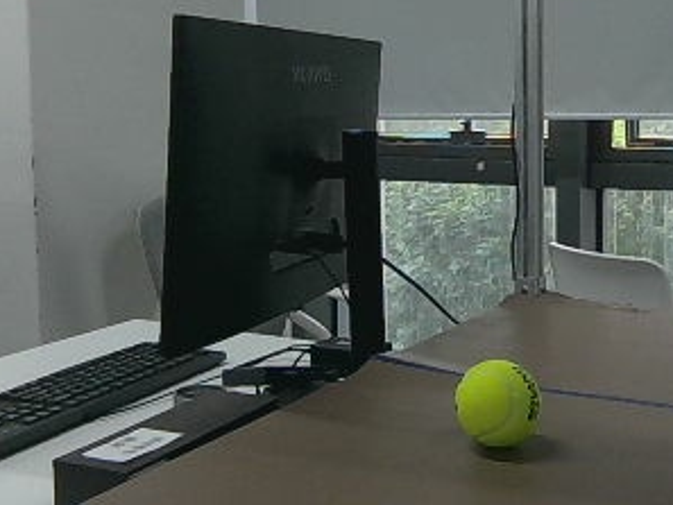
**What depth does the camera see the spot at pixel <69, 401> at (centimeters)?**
About 126.1 cm from the camera.

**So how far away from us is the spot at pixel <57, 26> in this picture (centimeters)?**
229.3 cm or so.

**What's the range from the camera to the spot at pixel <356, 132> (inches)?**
The depth is 45.7 in.

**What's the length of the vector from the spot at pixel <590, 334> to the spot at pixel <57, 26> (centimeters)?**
About 154.3 cm.

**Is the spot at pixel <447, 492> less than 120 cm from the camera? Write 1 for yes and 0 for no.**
1

